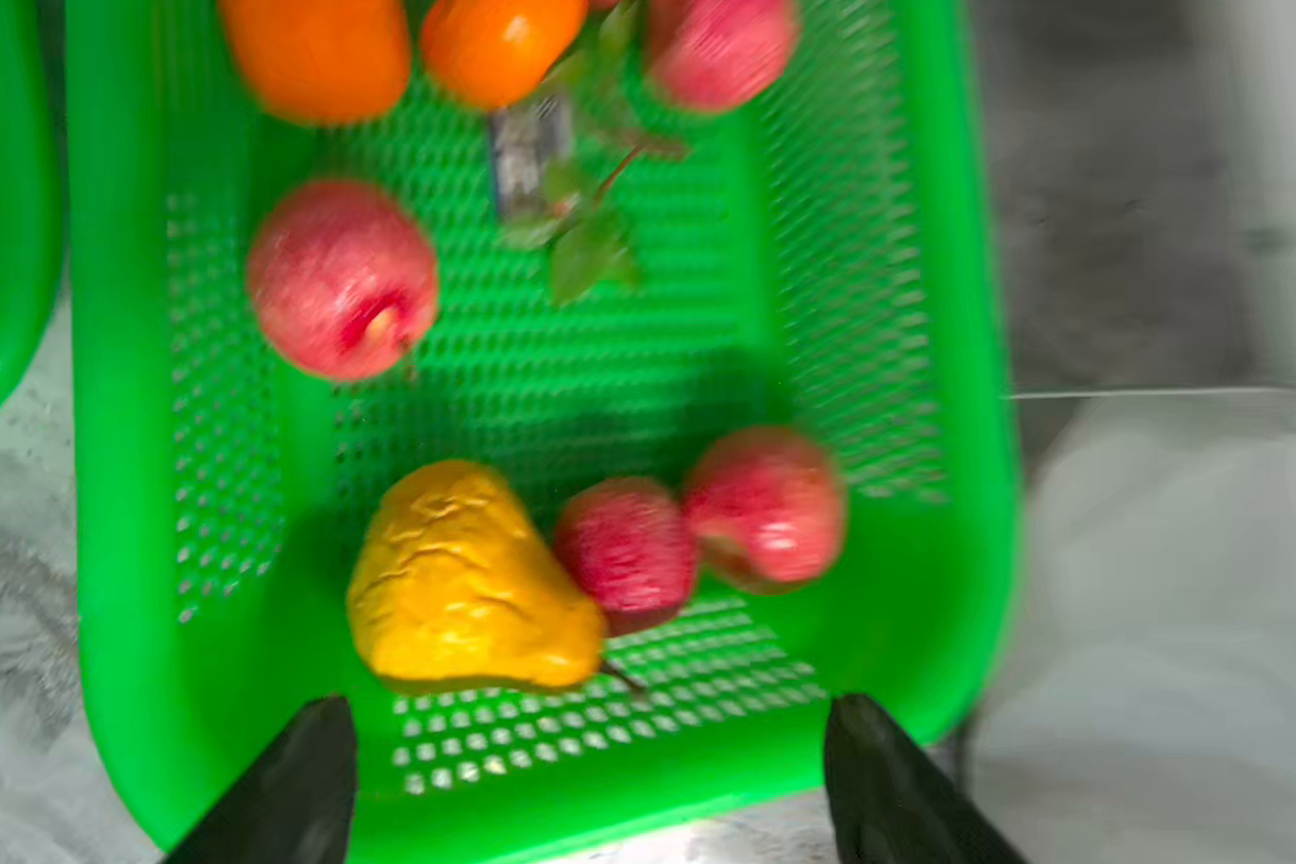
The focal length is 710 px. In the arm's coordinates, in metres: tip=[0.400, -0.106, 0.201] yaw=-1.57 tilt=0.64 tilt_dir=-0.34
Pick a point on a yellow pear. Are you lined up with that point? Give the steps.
Yellow pear: pixel (467, 588)
Where the gripper would land if lowered straight down: (488, 571)
Offset right in the picture ~ -0.006 m
Offset up in the picture ~ -0.004 m
Picture right, in the arm's axes = (cos(yaw), sin(yaw)) = (cos(-1.57), sin(-1.57)) = (0.001, -1.000)
Picture up, in the arm's axes = (-sin(yaw), cos(yaw)) = (1.000, 0.001)
Move = offset right * picture right + offset up * picture up = -0.006 * (0.001, -1.000) + (-0.004) * (1.000, 0.001) = (-0.004, 0.006) m
New position = tip + move = (0.400, -0.106) + (-0.004, 0.006) = (0.396, -0.100) m
Length of the move = sqrt((-0.004)**2 + 0.006**2) = 0.007 m
Lined up (within 0.02 m)? 0.007 < 0.02, so yes
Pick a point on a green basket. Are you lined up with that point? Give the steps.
Green basket: pixel (121, 509)
Where the gripper would land if lowered straight down: (488, 571)
Offset right in the picture ~ -0.088 m
Offset up in the picture ~ 0.022 m
Picture right, in the arm's axes = (cos(yaw), sin(yaw)) = (cos(-1.57), sin(-1.57)) = (0.001, -1.000)
Picture up, in the arm's axes = (-sin(yaw), cos(yaw)) = (1.000, 0.001)
Move = offset right * picture right + offset up * picture up = -0.088 * (0.001, -1.000) + 0.022 * (1.000, 0.001) = (0.022, 0.088) m
New position = tip + move = (0.400, -0.106) + (0.022, 0.088) = (0.422, -0.018) m
Length of the move = sqrt(0.022**2 + 0.088**2) = 0.091 m
Lined up (within 0.02 m)? 0.091 >= 0.02, so no
